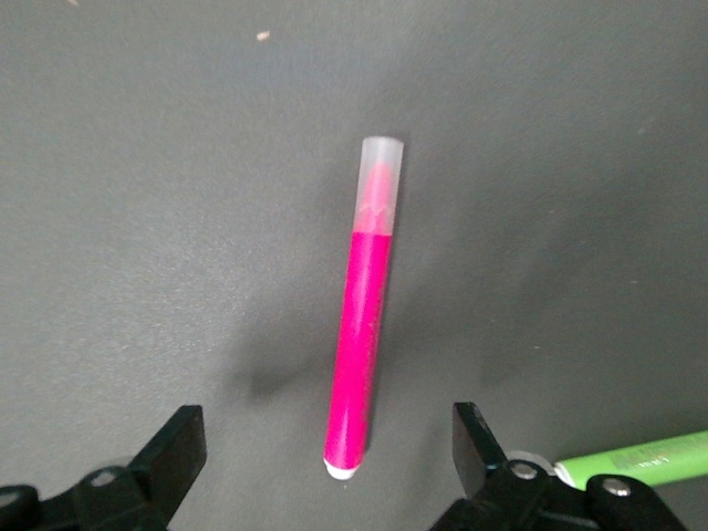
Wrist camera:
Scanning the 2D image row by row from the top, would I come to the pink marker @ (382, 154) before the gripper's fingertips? yes
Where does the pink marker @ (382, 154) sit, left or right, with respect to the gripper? right
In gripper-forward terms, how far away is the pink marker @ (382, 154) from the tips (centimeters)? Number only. 0.9
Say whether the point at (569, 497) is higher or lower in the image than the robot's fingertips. lower
